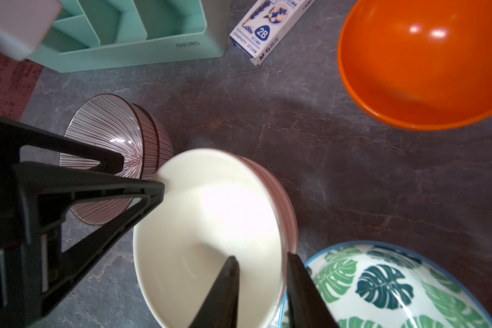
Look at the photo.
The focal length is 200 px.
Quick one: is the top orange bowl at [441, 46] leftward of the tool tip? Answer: No
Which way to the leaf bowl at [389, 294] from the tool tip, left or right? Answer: Right
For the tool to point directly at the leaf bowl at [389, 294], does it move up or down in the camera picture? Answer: Down
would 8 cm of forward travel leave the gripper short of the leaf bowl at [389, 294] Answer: No
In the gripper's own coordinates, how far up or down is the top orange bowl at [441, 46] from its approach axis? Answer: 8.6 cm up
